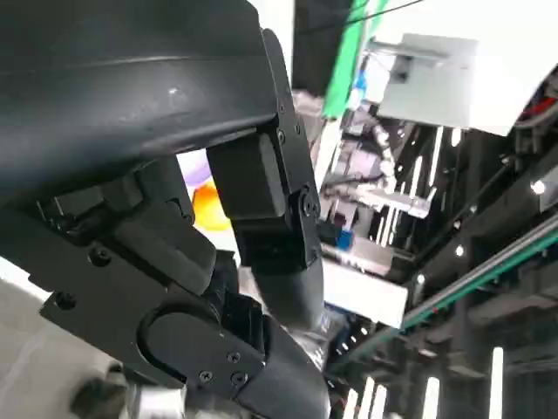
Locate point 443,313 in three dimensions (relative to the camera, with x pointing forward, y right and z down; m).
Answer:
(4.321, 2.021, 1.308)

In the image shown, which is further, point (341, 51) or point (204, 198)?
point (341, 51)

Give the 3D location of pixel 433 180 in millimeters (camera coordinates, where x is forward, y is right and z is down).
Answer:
(5145, 2254, -461)

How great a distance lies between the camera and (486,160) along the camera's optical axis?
4169 mm

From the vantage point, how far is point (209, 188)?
0.415 meters

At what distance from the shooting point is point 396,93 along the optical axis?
4.615 ft

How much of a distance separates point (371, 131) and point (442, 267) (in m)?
2.868

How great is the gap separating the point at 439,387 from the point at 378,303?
1.773 m

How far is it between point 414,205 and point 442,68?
1.217 m

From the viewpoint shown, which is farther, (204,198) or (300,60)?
(300,60)

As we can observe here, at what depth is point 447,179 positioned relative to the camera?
520.0 cm

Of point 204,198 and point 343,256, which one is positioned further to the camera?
point 343,256

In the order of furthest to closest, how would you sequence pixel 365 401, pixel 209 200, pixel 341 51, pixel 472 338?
pixel 365 401, pixel 472 338, pixel 341 51, pixel 209 200

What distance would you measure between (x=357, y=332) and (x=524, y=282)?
3138 mm

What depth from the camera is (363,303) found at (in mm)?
3450

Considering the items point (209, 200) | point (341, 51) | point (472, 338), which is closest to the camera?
point (209, 200)

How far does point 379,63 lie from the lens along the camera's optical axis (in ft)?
4.947

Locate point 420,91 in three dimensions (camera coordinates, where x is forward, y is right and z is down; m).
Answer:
(1.384, 0.555, -0.486)

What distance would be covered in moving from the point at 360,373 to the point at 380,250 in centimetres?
204.6

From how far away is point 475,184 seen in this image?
13.687ft

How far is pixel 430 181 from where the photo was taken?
5.150m

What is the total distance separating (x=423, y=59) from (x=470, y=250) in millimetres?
3289

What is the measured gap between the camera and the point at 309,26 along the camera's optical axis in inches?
33.73
